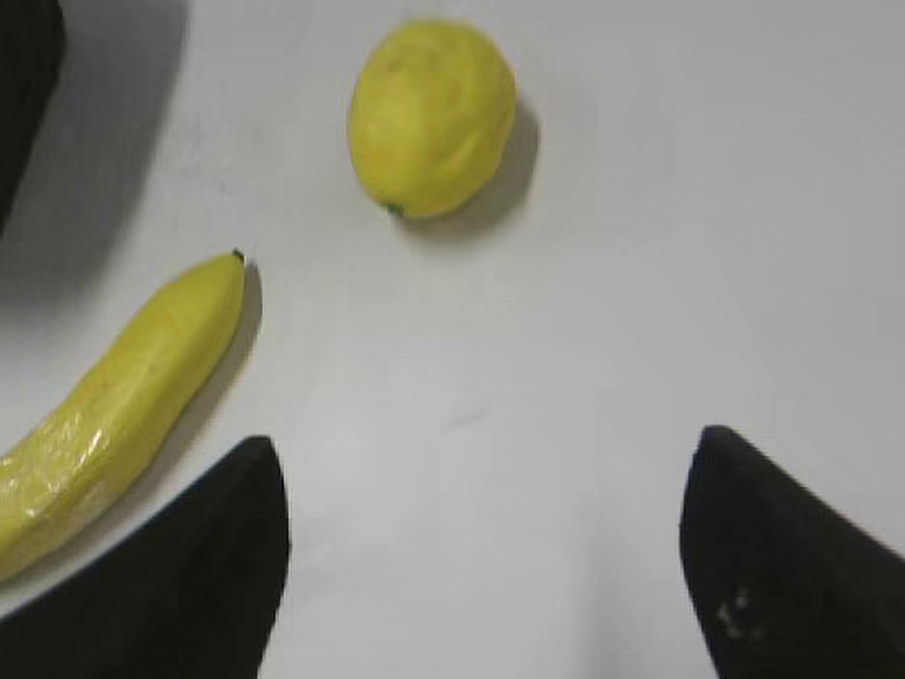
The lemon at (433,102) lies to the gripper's left.
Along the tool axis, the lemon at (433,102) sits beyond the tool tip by 16.8 cm.
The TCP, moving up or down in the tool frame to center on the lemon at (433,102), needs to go 3.3 cm up.
